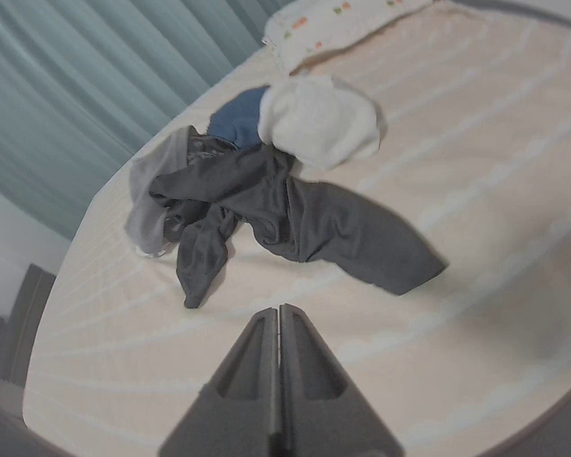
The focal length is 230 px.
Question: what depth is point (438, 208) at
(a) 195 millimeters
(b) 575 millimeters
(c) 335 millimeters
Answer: a

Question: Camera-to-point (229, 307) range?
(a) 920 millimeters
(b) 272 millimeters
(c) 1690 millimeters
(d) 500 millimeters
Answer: b

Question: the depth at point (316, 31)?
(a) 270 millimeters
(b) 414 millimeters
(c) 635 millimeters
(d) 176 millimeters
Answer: b

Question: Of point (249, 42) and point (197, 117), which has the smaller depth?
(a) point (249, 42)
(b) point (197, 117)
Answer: b

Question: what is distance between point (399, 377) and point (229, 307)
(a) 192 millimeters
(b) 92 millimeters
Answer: a

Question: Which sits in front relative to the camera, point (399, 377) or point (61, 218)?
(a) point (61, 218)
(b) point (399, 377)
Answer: b

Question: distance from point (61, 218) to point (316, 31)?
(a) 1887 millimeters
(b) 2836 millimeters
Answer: b

